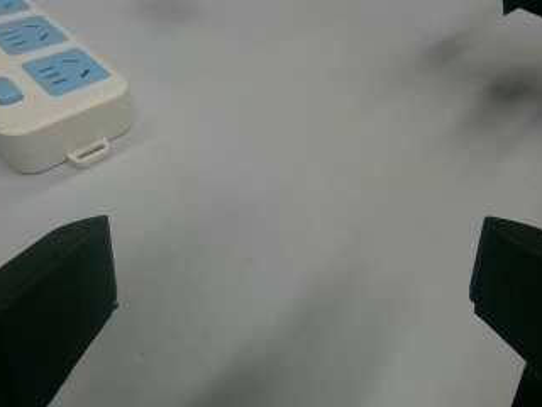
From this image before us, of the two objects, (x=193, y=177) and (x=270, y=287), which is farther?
(x=193, y=177)

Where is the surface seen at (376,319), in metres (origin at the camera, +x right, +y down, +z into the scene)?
(0.051, 0.056, 0.178)

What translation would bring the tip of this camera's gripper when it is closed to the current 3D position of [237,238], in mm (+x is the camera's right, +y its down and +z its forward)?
(-23, 10, 77)

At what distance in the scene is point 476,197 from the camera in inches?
9.72

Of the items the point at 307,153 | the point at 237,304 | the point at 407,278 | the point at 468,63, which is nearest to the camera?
the point at 237,304

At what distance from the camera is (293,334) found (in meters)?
0.165

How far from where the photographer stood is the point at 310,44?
1.064 ft

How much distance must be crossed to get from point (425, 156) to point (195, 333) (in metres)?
0.198

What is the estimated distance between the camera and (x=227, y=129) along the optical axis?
238 mm

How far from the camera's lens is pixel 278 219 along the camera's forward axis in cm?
20.3

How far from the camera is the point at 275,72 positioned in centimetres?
28.8

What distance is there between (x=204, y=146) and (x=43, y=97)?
0.088 m

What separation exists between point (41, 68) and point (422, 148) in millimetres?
247

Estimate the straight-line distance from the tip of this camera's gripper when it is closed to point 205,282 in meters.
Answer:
0.075

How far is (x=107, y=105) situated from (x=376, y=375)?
0.609ft

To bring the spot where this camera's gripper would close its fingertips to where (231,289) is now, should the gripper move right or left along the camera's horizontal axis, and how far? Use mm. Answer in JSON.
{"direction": "left", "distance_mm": 25}

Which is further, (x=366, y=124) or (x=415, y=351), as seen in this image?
(x=366, y=124)

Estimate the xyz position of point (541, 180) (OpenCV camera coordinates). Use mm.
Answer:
(197, -17, 273)

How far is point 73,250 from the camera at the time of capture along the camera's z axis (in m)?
0.071

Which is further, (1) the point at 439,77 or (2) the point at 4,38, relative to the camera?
(1) the point at 439,77

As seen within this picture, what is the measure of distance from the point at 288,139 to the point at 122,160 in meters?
0.105

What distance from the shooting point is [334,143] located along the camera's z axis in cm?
25.1

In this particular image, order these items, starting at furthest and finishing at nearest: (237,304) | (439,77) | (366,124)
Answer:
(439,77) → (366,124) → (237,304)

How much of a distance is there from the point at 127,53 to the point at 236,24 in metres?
0.103

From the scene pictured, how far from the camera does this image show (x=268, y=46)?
0.309 meters

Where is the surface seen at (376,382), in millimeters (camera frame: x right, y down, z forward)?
(46, 77, 160)

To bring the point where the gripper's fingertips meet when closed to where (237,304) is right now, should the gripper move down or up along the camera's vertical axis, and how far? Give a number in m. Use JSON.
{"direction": "down", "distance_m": 0.039}
